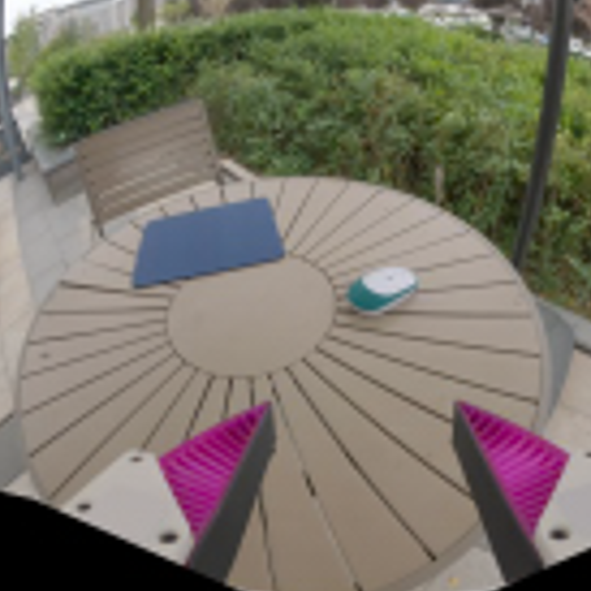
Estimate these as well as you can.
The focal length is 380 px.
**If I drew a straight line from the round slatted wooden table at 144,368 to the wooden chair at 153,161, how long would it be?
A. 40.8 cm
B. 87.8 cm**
B

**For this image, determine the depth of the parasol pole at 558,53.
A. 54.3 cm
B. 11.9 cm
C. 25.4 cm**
A

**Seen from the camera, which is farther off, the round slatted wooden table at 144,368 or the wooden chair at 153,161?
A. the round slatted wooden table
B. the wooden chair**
B

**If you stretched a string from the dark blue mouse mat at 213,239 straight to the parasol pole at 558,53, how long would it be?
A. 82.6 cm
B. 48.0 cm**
A

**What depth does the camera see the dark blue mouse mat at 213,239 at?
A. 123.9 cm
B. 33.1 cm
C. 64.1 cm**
C

